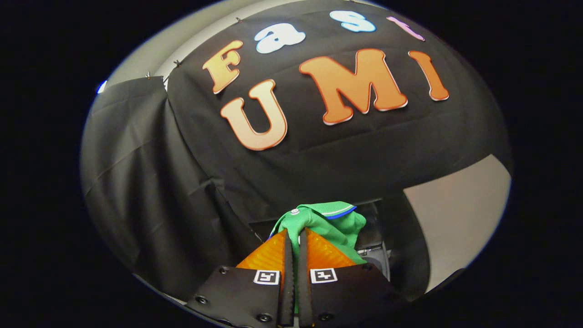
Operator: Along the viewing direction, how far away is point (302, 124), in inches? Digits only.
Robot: 24.2
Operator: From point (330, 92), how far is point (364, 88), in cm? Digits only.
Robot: 15.0
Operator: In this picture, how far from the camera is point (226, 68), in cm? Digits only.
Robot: 53.3
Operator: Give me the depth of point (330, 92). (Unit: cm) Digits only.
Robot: 51.7
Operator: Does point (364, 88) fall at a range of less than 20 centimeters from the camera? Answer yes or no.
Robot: No.
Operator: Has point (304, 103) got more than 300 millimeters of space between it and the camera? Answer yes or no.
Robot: Yes.
